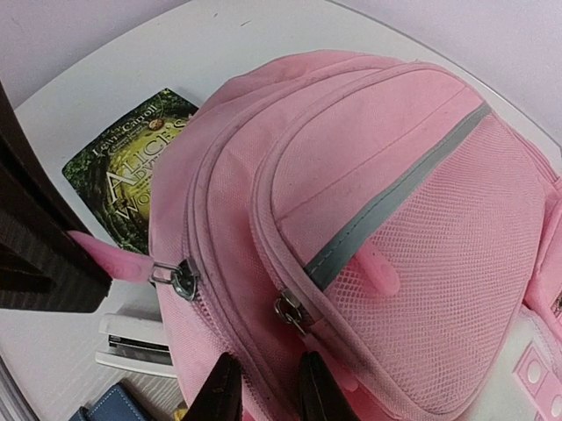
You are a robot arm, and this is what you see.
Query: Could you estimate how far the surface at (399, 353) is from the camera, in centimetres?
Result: 10.2 centimetres
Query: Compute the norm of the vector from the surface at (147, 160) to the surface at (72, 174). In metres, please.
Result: 0.085 metres
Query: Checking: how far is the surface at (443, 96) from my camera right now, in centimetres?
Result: 17.4 centimetres
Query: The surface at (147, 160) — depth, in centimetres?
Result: 26.6 centimetres
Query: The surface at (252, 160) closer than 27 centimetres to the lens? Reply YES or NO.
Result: YES
